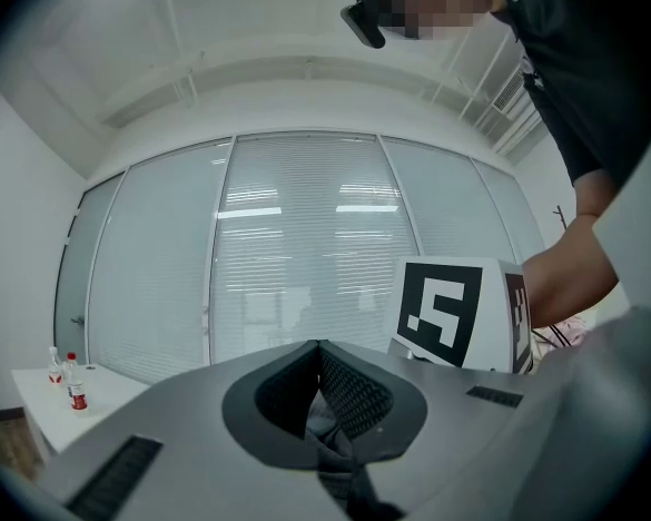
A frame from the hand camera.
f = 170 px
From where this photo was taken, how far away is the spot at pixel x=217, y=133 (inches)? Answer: 38.6 inches
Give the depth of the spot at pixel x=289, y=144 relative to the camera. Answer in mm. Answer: 1019 millimetres
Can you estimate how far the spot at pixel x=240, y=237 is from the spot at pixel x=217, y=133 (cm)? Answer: 98.8 centimetres
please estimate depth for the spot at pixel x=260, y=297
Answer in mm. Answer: 733 millimetres
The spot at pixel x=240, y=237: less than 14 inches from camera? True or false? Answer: False
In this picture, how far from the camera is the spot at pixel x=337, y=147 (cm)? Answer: 105.0 centimetres
